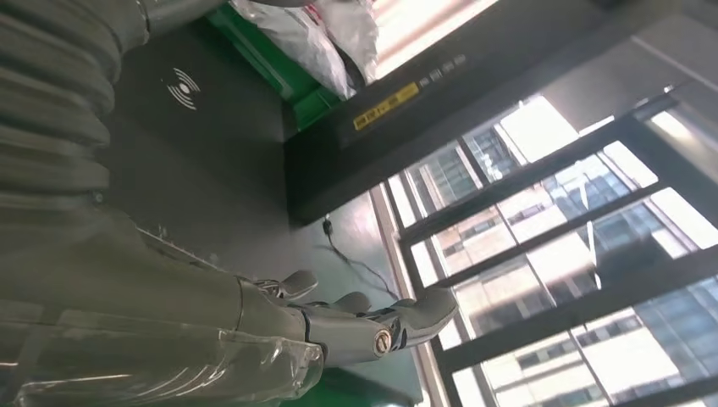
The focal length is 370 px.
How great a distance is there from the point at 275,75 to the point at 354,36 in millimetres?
153

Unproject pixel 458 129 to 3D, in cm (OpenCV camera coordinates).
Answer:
(11.1, -8.7, 40.1)

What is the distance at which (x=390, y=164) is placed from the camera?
0.422 metres

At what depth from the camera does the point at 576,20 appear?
36.4 cm

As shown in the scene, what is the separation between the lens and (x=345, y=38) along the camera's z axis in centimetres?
55.9

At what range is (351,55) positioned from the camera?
57.1 cm

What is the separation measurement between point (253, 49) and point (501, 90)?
1.328ft

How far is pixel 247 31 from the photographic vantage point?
56.7cm

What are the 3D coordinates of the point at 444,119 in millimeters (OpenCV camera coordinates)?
(95, -96, 396)

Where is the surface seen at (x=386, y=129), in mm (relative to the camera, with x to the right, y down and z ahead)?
(34, -94, 435)

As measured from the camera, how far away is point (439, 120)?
0.398 m

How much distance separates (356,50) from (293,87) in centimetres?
13.7

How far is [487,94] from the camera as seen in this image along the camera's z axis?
381 millimetres

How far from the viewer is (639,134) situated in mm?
2290

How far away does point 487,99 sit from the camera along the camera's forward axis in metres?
0.383
